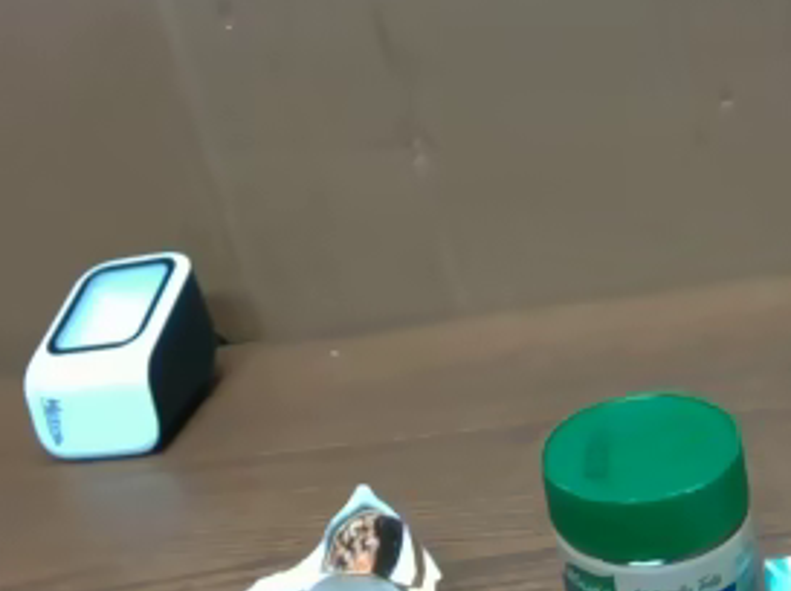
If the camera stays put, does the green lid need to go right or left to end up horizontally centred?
Left.
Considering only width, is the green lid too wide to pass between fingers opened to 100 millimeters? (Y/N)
N.
